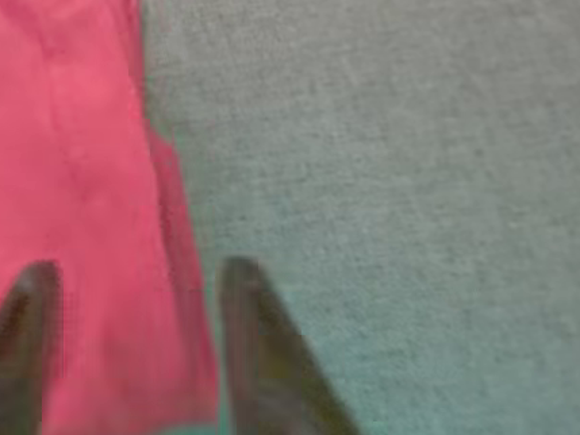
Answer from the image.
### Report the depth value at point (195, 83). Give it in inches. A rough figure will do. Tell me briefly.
The z-distance from the camera to point (195, 83) is 6 in.

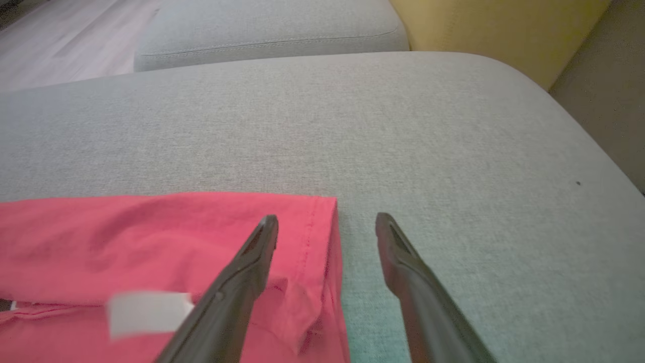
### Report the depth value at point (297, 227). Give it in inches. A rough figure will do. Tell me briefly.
The z-distance from the camera to point (297, 227) is 6 in.

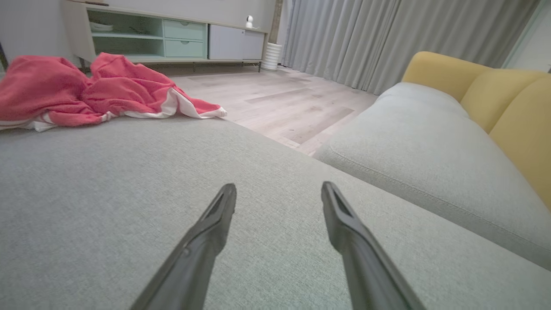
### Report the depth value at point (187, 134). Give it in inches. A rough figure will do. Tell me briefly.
The z-distance from the camera to point (187, 134) is 14 in.

